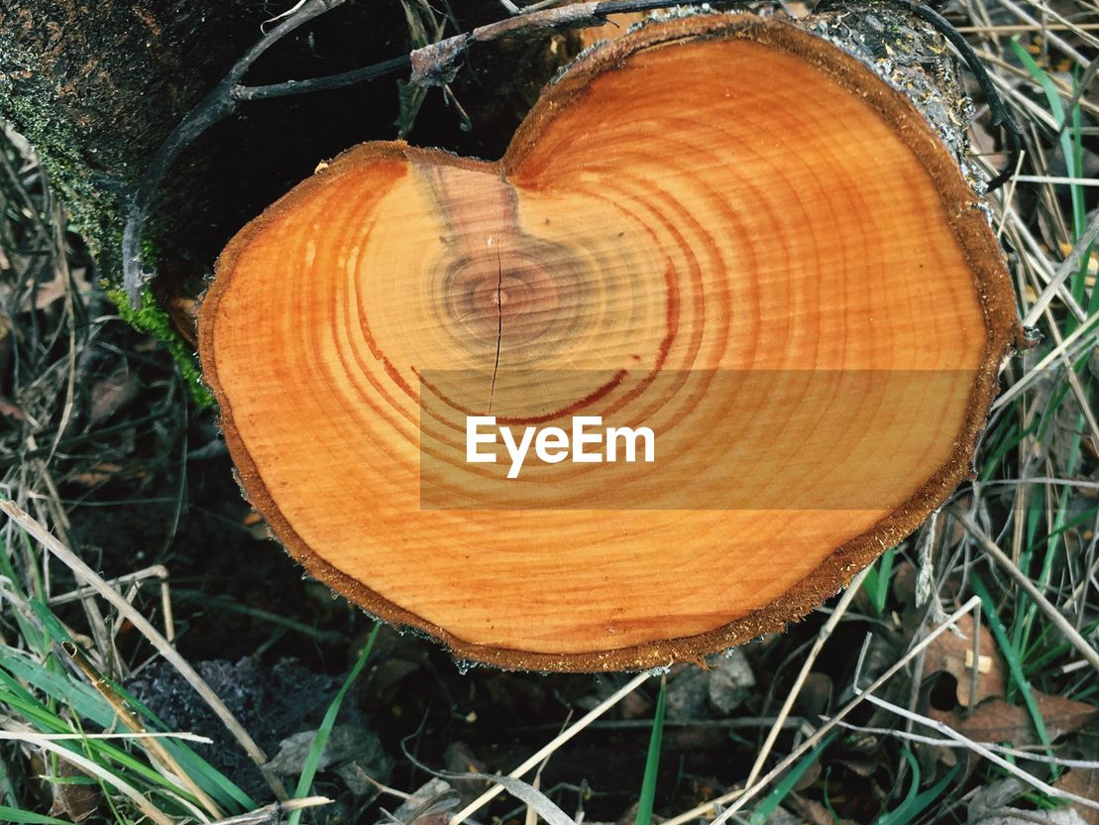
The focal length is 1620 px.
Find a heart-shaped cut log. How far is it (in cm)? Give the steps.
Location: (619, 331)
Opposite edges: (239, 458), (994, 249)
Size in the image = sqrt((994 - 239)**2 + (458 - 249)**2) = 783 px
True size ~ 17.0 cm
Distance from the camera = focal length * true size / size in the image = 1620 * 17.0 / 783 = 35.2 cm
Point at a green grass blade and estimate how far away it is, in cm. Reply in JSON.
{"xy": [311, 769], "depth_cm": 40.0}
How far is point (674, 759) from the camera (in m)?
0.462
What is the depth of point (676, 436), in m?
0.354
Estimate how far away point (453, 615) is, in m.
0.369
